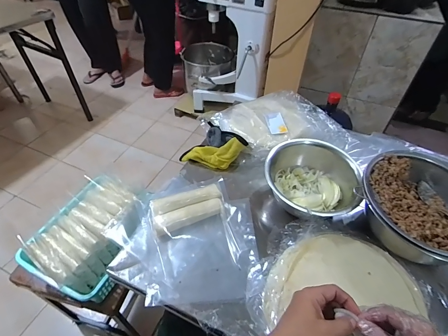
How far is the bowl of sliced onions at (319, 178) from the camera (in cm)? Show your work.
Opposite edges: (264, 176), (362, 177)
True size ~ 20.0 cm
Size in the image = sqrt((362 - 264)**2 + (177 - 176)**2) = 98 px
Focal length ~ 260 px
Depth = focal length * true size / size in the image = 260 * 20.0 / 98 = 53.1 cm
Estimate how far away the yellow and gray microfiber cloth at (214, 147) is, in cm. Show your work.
Opposite edges: (211, 122), (180, 161)
True size ~ 12.3 cm
Size in the image = sqrt((211 - 180)**2 + (161 - 122)**2) = 50 px
Depth = focal length * true size / size in the image = 260 * 12.3 / 50 = 64.0 cm
